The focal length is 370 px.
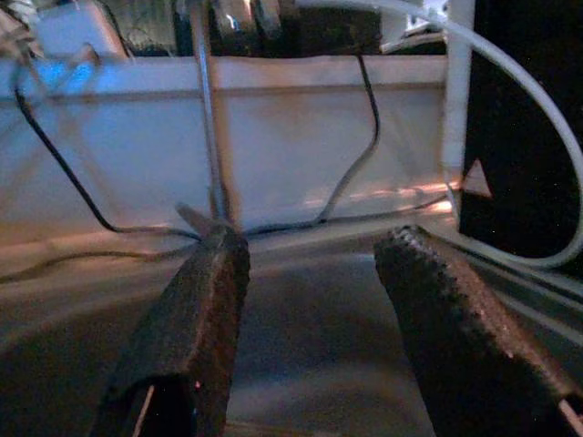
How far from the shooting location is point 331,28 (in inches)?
17.50

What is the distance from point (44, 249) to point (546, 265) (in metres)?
0.554

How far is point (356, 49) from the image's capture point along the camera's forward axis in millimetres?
464

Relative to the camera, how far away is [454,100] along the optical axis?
1.449ft

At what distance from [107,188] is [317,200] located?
280 mm

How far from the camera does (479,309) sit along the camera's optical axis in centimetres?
6.4

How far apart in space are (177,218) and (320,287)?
203 millimetres

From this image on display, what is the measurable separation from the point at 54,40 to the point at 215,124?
17.5 cm

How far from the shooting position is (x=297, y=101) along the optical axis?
48.1 cm

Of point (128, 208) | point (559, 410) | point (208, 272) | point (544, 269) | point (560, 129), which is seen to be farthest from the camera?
point (128, 208)

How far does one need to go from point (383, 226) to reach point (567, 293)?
0.230 meters

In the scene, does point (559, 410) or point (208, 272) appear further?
point (208, 272)

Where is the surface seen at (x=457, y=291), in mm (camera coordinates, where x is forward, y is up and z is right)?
(69, -15, 32)

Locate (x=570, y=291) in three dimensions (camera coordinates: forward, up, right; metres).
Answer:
(0.333, -0.071, 0.259)

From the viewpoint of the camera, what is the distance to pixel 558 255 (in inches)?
13.33

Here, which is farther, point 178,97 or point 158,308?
point 178,97

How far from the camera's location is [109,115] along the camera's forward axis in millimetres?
407

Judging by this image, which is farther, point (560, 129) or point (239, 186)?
point (239, 186)

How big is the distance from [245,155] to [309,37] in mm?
166

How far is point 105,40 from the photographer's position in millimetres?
368

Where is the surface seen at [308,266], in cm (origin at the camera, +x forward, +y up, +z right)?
(44.5, -6.3, 2.1)

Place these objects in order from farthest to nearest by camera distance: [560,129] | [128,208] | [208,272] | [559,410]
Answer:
1. [128,208]
2. [560,129]
3. [208,272]
4. [559,410]

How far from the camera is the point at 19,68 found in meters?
0.357
